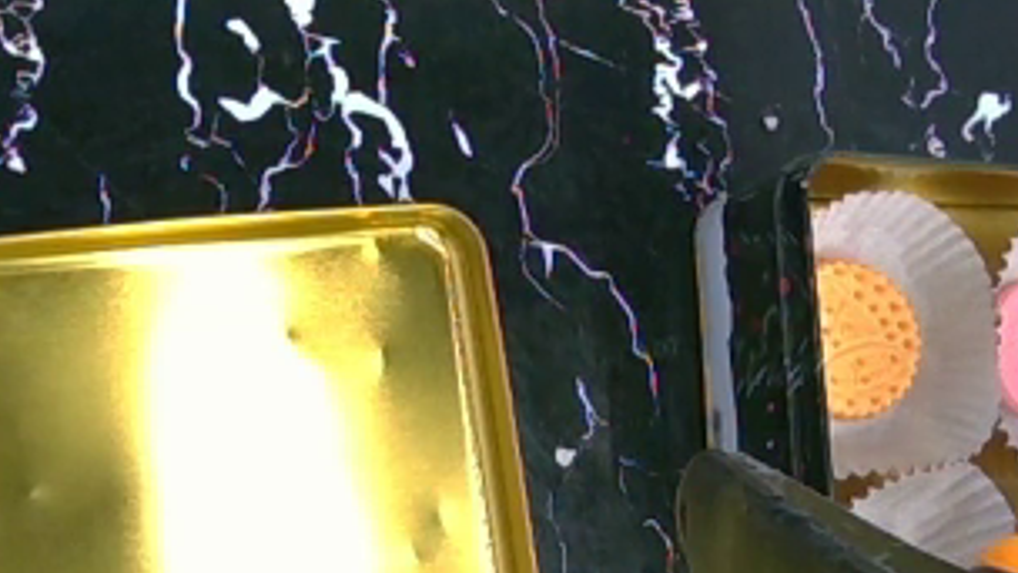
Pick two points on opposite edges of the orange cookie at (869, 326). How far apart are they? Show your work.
Actual size ≈ 4.4 cm
Edges: (864, 266), (877, 413)
Size in pixels = √((877 - 864)² + (413 - 266)²) = 148 px
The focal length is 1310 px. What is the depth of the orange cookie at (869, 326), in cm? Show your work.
Distance = focal length × actual size / size in pixels = 1310 × 4.4 / 148 = 38.9 cm
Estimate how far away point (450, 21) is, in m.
0.382
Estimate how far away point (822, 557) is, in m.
0.110
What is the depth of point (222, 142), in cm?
36.1
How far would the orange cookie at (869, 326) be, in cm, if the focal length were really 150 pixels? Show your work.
Distance = focal length × actual size / size in pixels = 150 × 4.4 / 148 = 4.5 cm
